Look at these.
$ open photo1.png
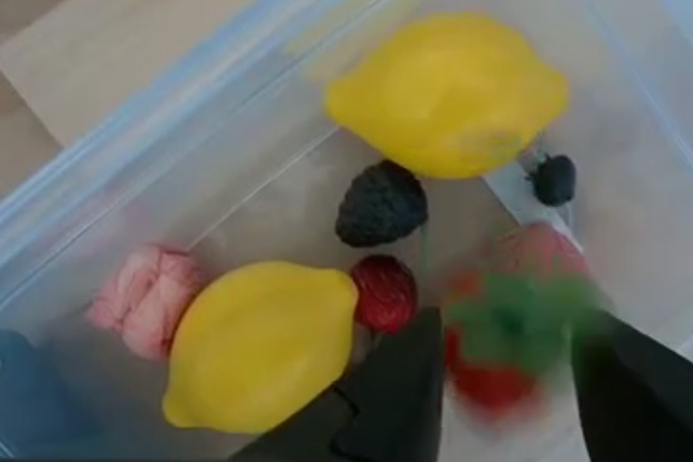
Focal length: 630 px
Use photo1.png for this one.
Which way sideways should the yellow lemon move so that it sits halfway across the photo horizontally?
left
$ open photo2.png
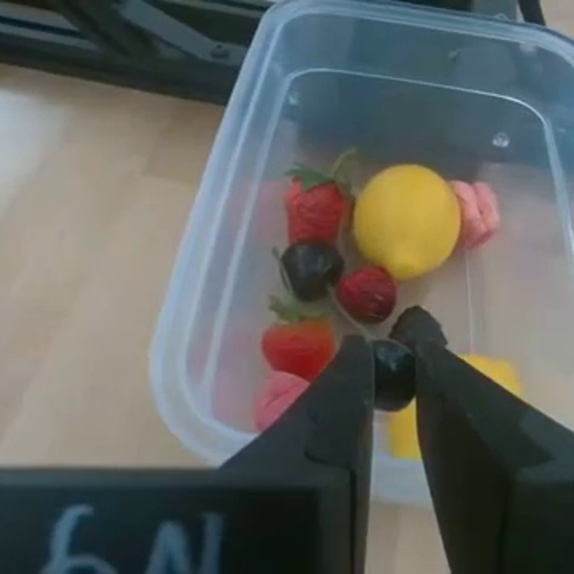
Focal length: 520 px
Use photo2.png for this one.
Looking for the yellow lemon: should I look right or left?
right
